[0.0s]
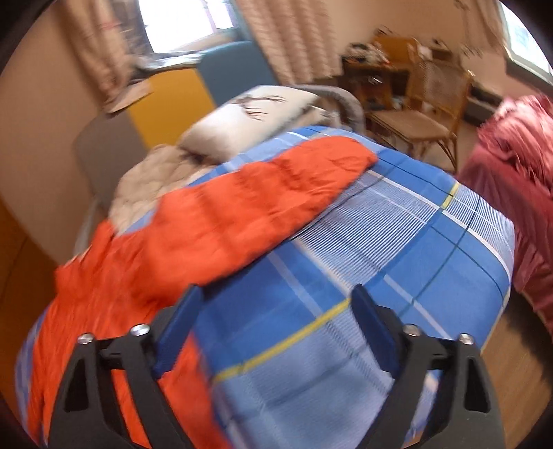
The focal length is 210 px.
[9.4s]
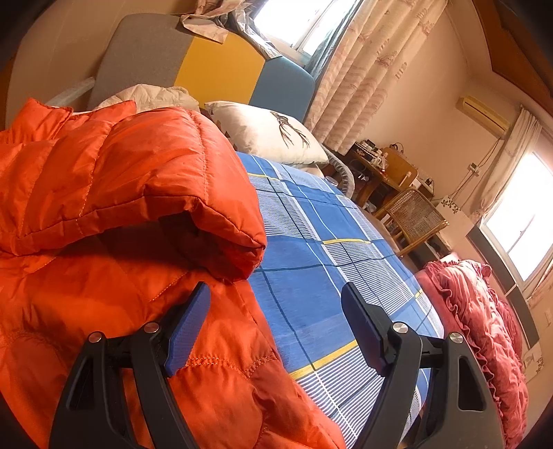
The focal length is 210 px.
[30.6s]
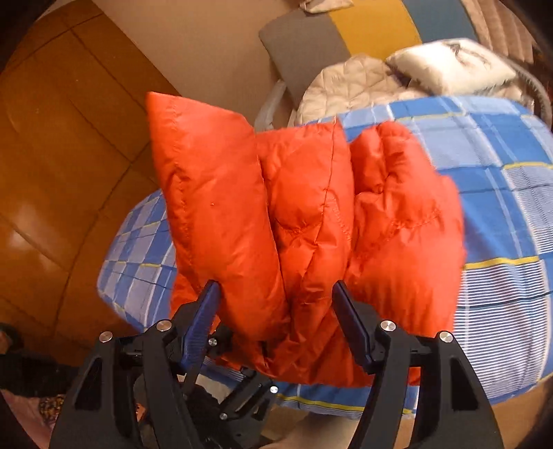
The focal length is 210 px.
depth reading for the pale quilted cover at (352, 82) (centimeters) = 64
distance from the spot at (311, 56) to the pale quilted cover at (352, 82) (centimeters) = 29
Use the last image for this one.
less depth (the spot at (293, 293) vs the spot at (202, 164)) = spot at (202, 164)
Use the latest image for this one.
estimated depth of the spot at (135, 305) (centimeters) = 44
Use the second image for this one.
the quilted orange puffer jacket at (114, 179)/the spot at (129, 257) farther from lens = spot at (129, 257)
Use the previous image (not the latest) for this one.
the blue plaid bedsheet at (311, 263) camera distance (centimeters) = 27
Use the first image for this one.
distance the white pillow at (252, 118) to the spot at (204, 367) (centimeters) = 71
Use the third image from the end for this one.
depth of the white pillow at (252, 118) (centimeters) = 65
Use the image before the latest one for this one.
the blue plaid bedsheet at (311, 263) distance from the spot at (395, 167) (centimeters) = 190
